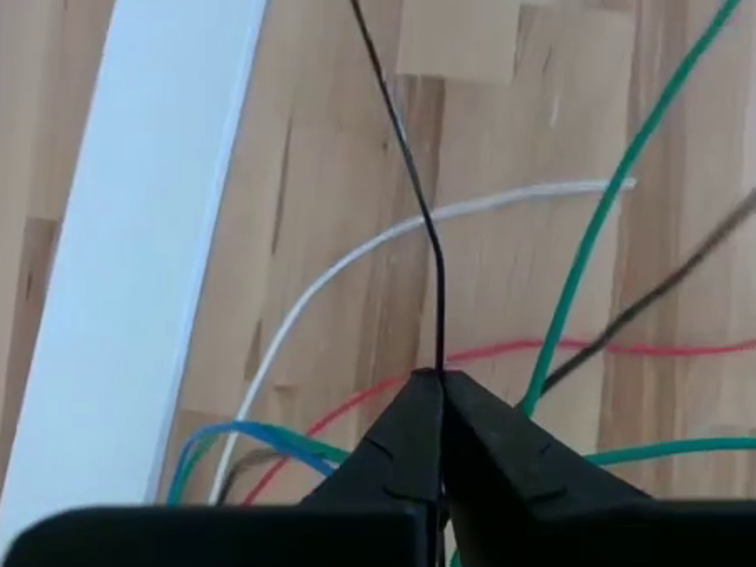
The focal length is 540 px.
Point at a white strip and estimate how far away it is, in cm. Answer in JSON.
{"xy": [176, 69], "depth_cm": 20.1}
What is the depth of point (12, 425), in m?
0.197
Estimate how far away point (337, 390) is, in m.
0.199
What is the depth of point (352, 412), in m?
0.199
